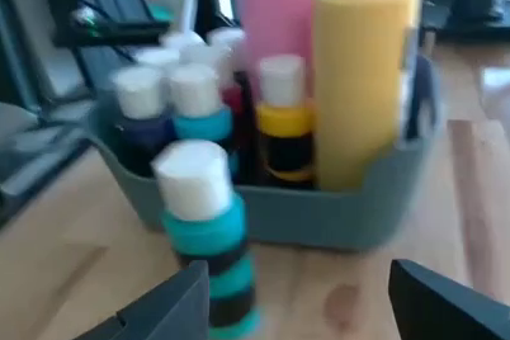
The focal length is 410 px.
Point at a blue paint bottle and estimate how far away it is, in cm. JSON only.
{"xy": [204, 209], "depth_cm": 15.9}
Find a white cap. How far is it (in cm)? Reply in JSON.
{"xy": [190, 166], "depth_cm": 15.4}
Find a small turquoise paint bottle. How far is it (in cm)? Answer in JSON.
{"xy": [202, 121], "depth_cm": 23.1}
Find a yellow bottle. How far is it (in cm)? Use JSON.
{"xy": [366, 9], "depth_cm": 17.6}
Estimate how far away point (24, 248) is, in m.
0.280
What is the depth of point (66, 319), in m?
0.227
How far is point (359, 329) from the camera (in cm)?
20.6
